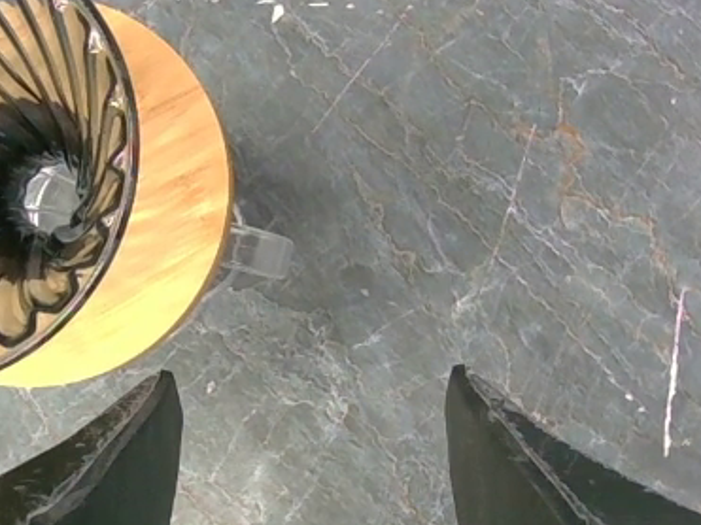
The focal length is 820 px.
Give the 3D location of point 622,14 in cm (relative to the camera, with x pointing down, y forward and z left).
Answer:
(-10.2, 34.4, -11.2)

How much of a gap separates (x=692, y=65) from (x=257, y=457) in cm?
24.0

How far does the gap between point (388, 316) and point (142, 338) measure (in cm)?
12.2

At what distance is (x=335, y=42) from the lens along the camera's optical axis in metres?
0.344

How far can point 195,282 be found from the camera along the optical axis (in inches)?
9.54

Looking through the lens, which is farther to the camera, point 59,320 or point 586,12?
point 586,12

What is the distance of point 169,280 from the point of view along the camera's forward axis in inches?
9.55

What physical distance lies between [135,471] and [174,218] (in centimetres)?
14.2

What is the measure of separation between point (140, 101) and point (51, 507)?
0.597ft

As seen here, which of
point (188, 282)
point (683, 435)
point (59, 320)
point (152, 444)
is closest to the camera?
point (152, 444)

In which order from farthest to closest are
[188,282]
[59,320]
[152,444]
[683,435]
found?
[683,435] → [188,282] → [59,320] → [152,444]

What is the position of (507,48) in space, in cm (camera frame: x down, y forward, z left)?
(-8.8, 34.4, -6.4)

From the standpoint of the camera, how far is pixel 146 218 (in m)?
0.244

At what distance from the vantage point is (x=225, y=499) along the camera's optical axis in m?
0.331

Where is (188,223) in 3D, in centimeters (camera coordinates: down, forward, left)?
(-1.1, 24.4, 4.9)

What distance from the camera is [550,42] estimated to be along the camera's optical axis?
1.128ft

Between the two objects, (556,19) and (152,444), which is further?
(556,19)

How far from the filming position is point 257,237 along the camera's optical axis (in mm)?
285

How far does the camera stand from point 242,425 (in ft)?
1.093

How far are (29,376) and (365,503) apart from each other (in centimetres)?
15.0

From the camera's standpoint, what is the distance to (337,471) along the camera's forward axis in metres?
0.331

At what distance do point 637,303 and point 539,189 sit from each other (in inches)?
2.40
